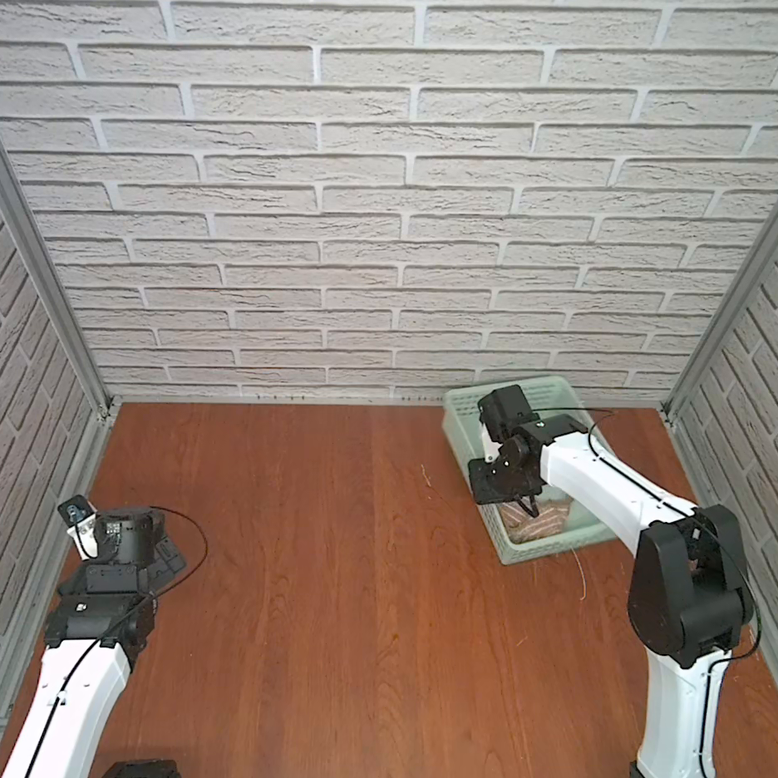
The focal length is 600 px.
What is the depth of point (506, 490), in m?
0.87
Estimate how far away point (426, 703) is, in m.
0.86
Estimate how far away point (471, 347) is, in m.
1.16
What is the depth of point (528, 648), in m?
0.92
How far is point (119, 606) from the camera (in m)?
0.56
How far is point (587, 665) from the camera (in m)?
0.90
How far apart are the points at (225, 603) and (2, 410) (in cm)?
45.7
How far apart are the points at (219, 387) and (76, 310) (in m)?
0.30
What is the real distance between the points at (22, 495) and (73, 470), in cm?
18.5
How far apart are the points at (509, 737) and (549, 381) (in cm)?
66.0
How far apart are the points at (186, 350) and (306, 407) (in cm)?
26.1
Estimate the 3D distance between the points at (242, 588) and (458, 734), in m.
0.40
